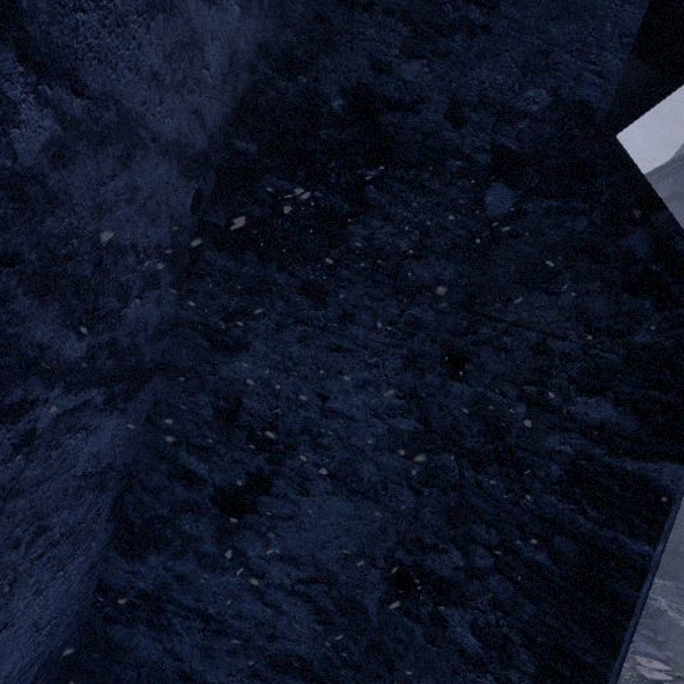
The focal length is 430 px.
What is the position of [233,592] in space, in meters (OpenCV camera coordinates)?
(-0.81, 1.88, 3.19)

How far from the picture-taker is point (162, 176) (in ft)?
8.12

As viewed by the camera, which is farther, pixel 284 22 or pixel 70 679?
pixel 70 679

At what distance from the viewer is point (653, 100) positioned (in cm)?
372

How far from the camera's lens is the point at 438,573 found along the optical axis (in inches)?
109

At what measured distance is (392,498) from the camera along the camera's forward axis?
307 cm

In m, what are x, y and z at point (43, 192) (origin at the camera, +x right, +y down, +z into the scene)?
(-1.16, -0.58, 1.73)

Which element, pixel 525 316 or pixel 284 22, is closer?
pixel 525 316

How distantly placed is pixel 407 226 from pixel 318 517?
217 cm

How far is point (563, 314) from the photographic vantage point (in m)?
2.55

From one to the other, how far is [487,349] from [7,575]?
2985 mm

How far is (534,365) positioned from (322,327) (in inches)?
55.9

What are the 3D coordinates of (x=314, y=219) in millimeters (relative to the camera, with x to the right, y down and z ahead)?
(-191, -853, 3076)

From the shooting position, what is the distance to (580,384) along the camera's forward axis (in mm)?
2437

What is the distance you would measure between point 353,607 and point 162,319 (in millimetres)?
2473

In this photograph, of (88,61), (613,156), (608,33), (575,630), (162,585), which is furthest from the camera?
(162,585)

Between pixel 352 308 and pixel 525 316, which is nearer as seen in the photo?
pixel 525 316

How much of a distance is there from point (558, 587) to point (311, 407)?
1844mm

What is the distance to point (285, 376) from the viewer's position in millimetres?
3119

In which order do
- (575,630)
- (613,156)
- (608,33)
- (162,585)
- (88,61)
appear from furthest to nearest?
(162,585), (608,33), (613,156), (575,630), (88,61)

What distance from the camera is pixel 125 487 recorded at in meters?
3.22

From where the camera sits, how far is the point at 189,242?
303 cm

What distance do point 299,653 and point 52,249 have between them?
3.14 metres
